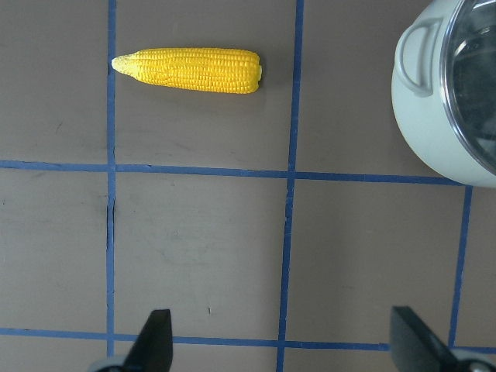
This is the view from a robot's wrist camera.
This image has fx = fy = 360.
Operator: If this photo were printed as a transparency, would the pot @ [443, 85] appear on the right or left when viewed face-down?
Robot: Left.
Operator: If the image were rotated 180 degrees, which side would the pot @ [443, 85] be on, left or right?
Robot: Left.
